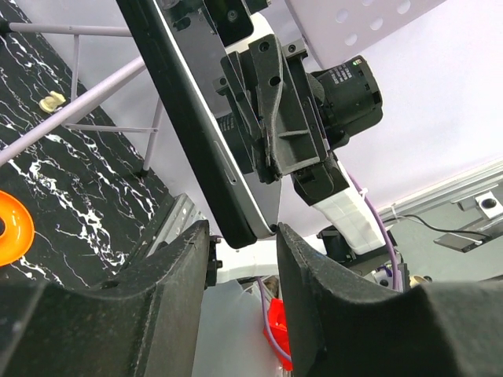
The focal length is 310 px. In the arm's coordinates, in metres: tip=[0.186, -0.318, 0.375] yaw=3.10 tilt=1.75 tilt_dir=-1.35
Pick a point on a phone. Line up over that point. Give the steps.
Phone: at (247, 217)
Spot straight below the gripper: (241, 228)
Error right in the image ≈ -0.012 m
Error up in the image ≈ -0.014 m, after correcting for the viewing angle (in raw pixels, the point is above the landing spot)
Image right, in the arm's axes = (cos(yaw), sin(yaw)) = (cos(3.10), sin(3.10)) = (-0.999, 0.042)
Image up, in the arm's axes = (-sin(yaw), cos(yaw)) = (-0.042, -0.999)
Move = error right · image right + error up · image up = -0.012 · (-0.999, 0.042) + (-0.014) · (-0.042, -0.999) = (0.013, 0.013) m
Target = tip + move = (0.186, -0.318) + (0.013, 0.013) = (0.199, -0.305) m
Length of the move = √(0.013² + 0.013²) = 0.018 m
Lined up before the move (within 0.02 m)? 0.018 < 0.02, so yes
